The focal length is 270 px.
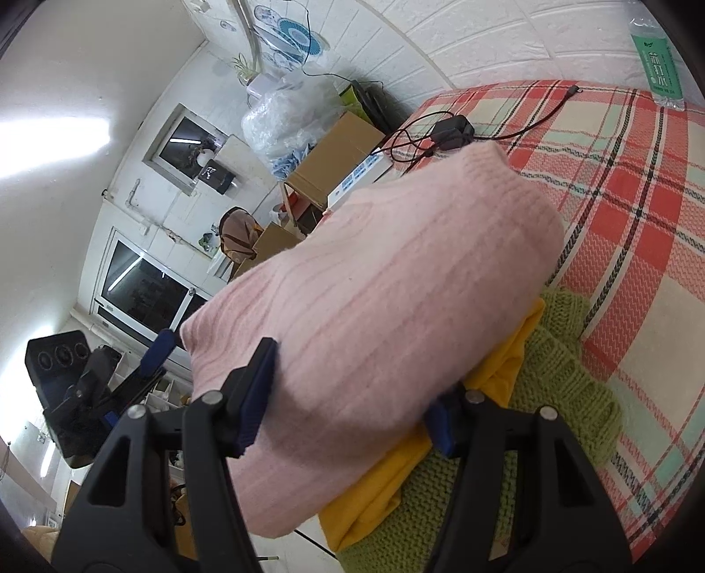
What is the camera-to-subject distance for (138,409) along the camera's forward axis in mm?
64

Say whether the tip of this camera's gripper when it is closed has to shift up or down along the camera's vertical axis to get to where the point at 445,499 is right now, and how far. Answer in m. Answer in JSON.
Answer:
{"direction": "down", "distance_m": 0.068}

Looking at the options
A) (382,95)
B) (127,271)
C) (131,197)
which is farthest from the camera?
(127,271)

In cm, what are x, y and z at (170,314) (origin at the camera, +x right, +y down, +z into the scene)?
(-161.5, 34.4, 217.3)

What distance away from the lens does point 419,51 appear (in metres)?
0.462

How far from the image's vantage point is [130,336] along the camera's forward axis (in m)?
2.115

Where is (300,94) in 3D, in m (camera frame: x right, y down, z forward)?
(-0.142, -0.616, 0.762)

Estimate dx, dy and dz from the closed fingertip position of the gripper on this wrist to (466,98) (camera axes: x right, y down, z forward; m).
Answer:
(0.260, -0.412, 0.305)

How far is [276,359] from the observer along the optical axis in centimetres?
10.2

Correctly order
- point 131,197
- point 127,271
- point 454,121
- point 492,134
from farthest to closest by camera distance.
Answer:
point 127,271, point 131,197, point 454,121, point 492,134

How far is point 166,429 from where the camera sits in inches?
2.51

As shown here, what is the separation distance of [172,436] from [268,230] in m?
0.865

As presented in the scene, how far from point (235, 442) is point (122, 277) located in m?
2.718

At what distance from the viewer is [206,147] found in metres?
1.715

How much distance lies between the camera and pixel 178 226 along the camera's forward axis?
1.831 m

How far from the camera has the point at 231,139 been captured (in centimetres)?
167.0

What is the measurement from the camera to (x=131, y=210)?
167.0 centimetres

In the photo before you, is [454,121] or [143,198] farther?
[143,198]

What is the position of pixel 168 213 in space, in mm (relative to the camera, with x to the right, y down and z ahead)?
(-1356, -496, 1777)

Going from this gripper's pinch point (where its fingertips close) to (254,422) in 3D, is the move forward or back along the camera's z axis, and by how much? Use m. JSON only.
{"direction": "back", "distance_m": 0.050}

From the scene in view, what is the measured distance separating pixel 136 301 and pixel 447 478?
2801mm

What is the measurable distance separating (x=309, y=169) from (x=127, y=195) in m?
1.845

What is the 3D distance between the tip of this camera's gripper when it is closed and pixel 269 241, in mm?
813

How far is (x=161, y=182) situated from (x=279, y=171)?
1484 millimetres

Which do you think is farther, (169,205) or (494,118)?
(169,205)

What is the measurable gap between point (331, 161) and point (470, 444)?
85.0 cm

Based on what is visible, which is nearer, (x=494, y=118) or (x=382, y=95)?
(x=494, y=118)
